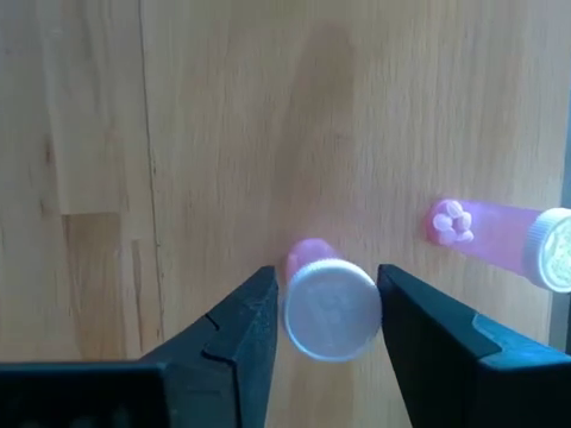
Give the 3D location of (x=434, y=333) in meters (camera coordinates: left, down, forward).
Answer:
(-0.028, 0.023, 0.072)

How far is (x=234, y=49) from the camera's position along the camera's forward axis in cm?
14.4

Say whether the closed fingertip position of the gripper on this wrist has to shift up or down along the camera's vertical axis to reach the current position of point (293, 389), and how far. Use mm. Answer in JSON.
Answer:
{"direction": "down", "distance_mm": 59}

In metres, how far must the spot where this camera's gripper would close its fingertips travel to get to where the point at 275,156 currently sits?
0.063

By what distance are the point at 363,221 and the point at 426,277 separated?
4.3 cm

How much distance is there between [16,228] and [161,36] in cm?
20.3

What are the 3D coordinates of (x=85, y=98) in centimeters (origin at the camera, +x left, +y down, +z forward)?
(13.6, -7.9, 26.5)

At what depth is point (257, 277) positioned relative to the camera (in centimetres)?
9.6

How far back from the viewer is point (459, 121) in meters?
0.171

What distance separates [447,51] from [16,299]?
0.308 meters

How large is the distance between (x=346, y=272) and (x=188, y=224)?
0.075 meters

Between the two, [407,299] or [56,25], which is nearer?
[407,299]

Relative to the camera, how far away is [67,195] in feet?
0.890

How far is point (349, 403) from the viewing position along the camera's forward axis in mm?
178

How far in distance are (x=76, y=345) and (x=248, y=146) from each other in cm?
23.0

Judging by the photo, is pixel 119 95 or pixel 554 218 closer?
pixel 554 218

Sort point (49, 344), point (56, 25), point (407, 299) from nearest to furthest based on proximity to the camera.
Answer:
point (407, 299) < point (56, 25) < point (49, 344)

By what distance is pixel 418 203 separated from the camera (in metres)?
0.172

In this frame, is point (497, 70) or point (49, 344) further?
point (49, 344)

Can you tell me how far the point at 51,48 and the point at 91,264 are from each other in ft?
0.485

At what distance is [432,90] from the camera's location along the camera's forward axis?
0.166 metres

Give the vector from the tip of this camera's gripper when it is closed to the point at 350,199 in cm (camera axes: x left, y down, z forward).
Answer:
(-1.4, -2.5, 5.5)

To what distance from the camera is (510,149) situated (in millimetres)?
180

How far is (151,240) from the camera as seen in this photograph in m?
0.290

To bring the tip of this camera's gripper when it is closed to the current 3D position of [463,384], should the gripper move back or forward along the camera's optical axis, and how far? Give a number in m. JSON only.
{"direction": "back", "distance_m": 0.046}

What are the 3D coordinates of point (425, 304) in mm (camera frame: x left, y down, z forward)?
(-29, 19, 79)

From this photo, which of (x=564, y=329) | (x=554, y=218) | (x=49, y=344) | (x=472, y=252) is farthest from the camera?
(x=564, y=329)
